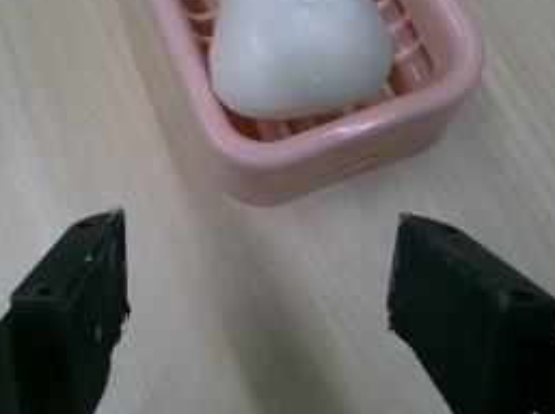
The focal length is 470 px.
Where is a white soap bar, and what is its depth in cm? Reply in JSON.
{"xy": [301, 46], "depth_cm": 12.3}
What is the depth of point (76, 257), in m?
0.08
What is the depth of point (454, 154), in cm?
15.9
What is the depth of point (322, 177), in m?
0.15
